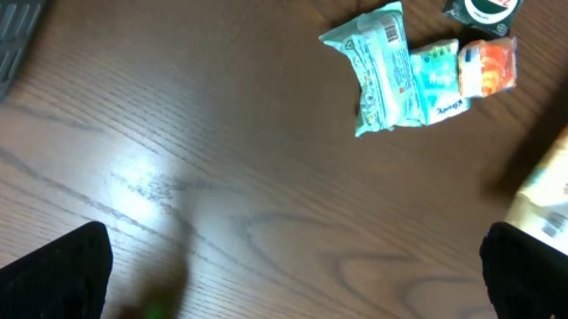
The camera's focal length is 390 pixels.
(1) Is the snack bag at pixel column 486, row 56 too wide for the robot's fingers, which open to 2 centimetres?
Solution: yes
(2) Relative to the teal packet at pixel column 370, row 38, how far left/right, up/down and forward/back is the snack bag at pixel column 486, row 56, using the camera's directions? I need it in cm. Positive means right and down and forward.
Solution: 11.0, 1.4, 1.1
